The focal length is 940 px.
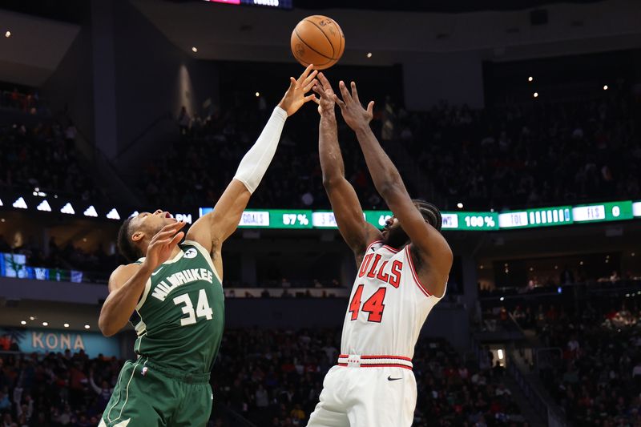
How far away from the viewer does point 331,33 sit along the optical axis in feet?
25.9

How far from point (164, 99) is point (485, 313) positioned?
1367cm

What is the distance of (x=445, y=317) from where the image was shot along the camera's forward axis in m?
31.5

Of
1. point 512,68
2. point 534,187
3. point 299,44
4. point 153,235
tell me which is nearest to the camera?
point 153,235

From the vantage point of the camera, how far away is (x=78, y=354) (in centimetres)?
2302

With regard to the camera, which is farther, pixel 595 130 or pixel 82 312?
pixel 595 130

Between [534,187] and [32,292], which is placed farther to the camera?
[534,187]

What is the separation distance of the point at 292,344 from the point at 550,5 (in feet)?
57.6

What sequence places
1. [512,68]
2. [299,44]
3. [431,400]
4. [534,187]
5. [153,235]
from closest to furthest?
[153,235] → [299,44] → [431,400] → [534,187] → [512,68]

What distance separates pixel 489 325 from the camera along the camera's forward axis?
31719mm

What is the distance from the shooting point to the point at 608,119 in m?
34.8

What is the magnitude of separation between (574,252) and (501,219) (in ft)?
22.5

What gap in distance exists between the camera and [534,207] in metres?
31.7

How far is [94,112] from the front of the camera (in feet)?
101

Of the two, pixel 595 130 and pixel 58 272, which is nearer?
pixel 58 272

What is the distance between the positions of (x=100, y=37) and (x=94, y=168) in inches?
179

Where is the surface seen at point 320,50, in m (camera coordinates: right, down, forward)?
(0.00, -1.36, 7.86)

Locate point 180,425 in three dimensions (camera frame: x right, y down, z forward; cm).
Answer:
(-80, 121, 539)

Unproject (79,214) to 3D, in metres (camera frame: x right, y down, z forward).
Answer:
(-6.73, 0.02, 26.41)

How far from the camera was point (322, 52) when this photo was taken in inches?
309

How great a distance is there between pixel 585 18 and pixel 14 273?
78.8 ft

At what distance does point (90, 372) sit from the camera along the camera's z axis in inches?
835

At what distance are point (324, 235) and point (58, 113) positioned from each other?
994cm
